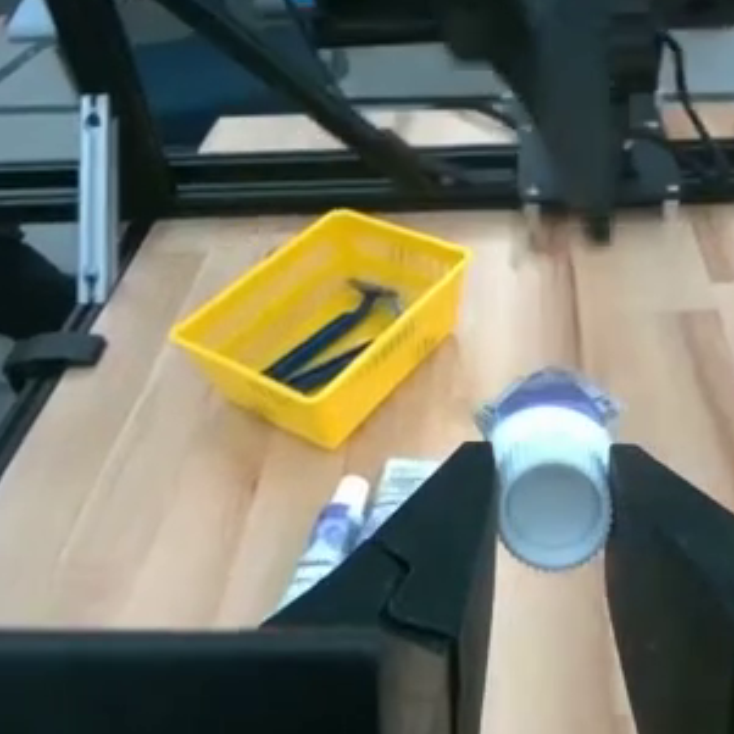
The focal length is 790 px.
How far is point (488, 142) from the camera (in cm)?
67.8
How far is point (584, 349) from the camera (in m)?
0.503
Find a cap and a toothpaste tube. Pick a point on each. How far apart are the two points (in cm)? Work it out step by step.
Cap: pixel (549, 440), depth ≈ 10.2 cm
Toothpaste tube: pixel (337, 525), depth ≈ 38.2 cm
Difference in the image plane ≈ 11.1 cm
Depth difference = 38.2 − 10.2 = 28.0 cm
Straight-line distance = √(difference in the image plane² + depth difference²) = √(11.1² + 28.0²) = 30.1 cm
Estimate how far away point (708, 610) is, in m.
0.068
